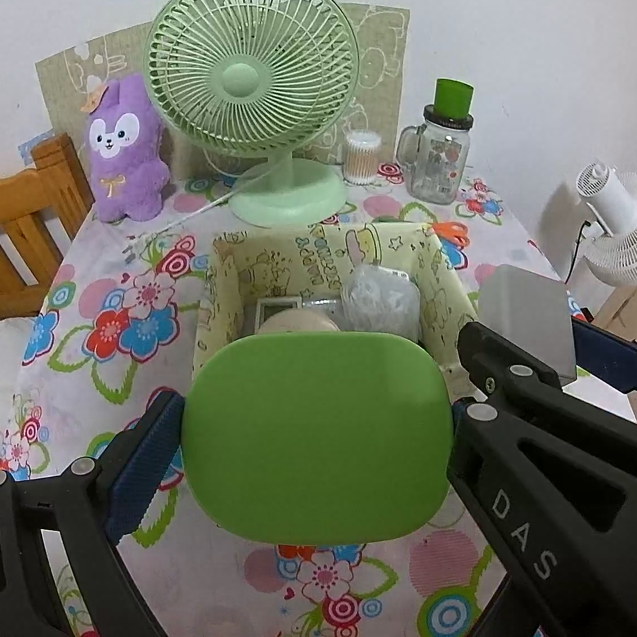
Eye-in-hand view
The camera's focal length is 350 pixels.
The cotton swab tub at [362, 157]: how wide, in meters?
roughly 0.056 m

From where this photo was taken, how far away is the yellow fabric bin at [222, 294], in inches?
Roughly 10.6 in.

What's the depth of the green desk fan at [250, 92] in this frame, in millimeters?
That's 274 mm.

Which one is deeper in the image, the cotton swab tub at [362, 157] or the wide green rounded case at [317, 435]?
It would be the cotton swab tub.

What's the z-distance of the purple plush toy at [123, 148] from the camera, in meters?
I'd say 0.397 m.

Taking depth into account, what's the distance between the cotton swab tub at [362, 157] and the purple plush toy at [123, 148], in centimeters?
Close to 35.3 cm.

